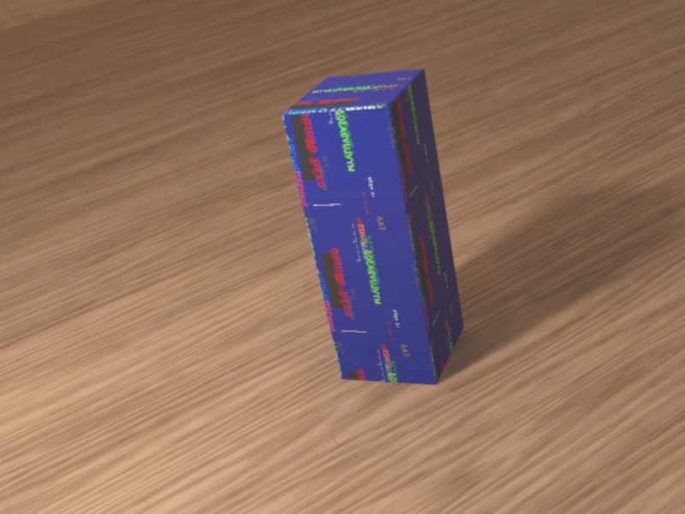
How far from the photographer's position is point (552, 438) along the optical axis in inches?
20.94

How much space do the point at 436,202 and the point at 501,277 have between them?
0.468 feet

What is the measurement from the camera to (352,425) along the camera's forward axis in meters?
0.580

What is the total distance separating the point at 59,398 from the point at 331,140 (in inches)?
11.81

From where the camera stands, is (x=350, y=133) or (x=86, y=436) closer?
(x=350, y=133)

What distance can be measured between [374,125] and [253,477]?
0.729 feet

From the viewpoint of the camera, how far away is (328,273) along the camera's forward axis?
59.1cm

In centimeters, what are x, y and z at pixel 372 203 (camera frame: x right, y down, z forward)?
(1.8, -3.2, 55.4)

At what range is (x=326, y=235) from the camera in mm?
577

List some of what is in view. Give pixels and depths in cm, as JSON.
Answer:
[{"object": "box", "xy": [378, 224], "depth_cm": 55.9}]

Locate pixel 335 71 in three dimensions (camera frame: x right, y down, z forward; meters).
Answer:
(-0.011, -0.285, 1.407)

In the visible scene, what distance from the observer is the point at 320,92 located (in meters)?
0.573

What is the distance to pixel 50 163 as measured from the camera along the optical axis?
1.250 m

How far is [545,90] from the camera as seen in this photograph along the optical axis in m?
1.124

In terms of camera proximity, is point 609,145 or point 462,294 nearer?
point 462,294

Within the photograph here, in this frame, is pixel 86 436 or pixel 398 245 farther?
pixel 86 436

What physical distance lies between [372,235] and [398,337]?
7.4 centimetres

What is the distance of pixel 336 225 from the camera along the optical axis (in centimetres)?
57.1
